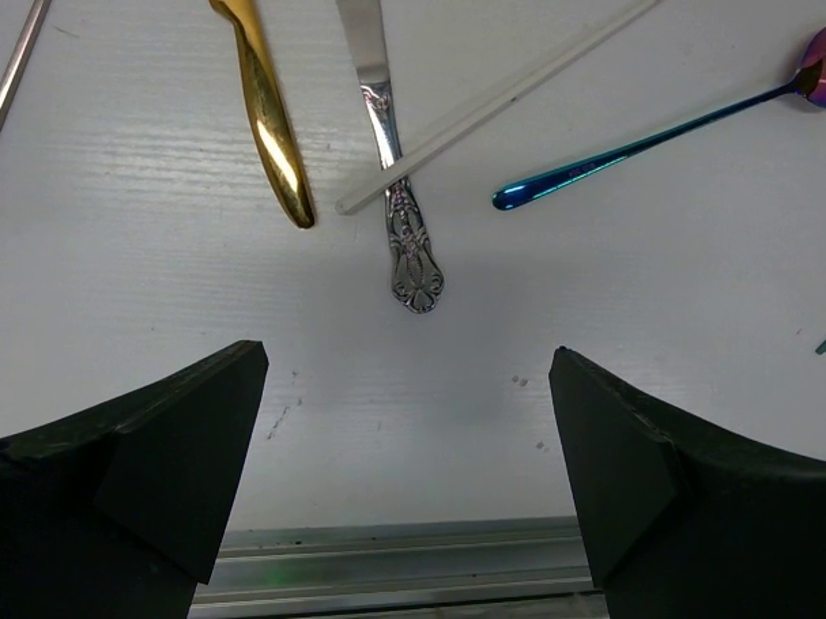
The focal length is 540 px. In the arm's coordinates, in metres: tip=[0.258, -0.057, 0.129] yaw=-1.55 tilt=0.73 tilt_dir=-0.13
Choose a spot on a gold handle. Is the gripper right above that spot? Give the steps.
Gold handle: pixel (267, 114)
Going straight down, the gripper lands at: (382, 291)
Offset right in the image ≈ -0.051 m
Offset up in the image ≈ 0.083 m
Image right, in the arm's axes = (cos(yaw), sin(yaw)) = (cos(-1.55), sin(-1.55)) = (0.021, -1.000)
Image up, in the arm's axes = (-sin(yaw), cos(yaw)) = (1.000, 0.021)
Move = offset right × image right + offset up × image up = -0.051 × (0.021, -1.000) + 0.083 × (1.000, 0.021) = (0.082, 0.053) m
Goal = tip + move = (0.258, -0.057) + (0.082, 0.053) = (0.340, -0.004) m
Distance to move = √(0.082² + 0.053²) = 0.098 m
Lined up (within 0.02 m)? 0.098 ≥ 0.02, so no
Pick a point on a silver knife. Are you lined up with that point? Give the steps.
Silver knife: pixel (418, 279)
Going straight down, the gripper lands at: (382, 291)
Offset right in the image ≈ 0.018 m
Offset up in the image ≈ 0.007 m
Image right, in the arm's axes = (cos(yaw), sin(yaw)) = (cos(-1.55), sin(-1.55)) = (0.021, -1.000)
Image up, in the arm's axes = (-sin(yaw), cos(yaw)) = (1.000, 0.021)
Move = offset right × image right + offset up × image up = 0.018 × (0.021, -1.000) + 0.007 × (1.000, 0.021) = (0.007, -0.018) m
Goal = tip + move = (0.258, -0.057) + (0.007, -0.018) = (0.265, -0.075) m
Distance to move = √(0.007² + (-0.018)²) = 0.019 m
Lined up (within 0.02 m)? 0.019 < 0.02, so yes
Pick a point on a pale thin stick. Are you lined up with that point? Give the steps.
Pale thin stick: pixel (500, 95)
Going straight down, the gripper lands at: (382, 291)
Offset right in the image ≈ 0.057 m
Offset up in the image ≈ 0.096 m
Image right, in the arm's axes = (cos(yaw), sin(yaw)) = (cos(-1.55), sin(-1.55)) = (0.021, -1.000)
Image up, in the arm's axes = (-sin(yaw), cos(yaw)) = (1.000, 0.021)
Move = offset right × image right + offset up × image up = 0.057 × (0.021, -1.000) + 0.096 × (1.000, 0.021) = (0.097, -0.055) m
Goal = tip + move = (0.258, -0.057) + (0.097, -0.055) = (0.355, -0.112) m
Distance to move = √(0.097² + (-0.055)²) = 0.112 m
Lined up (within 0.02 m)? 0.112 ≥ 0.02, so no
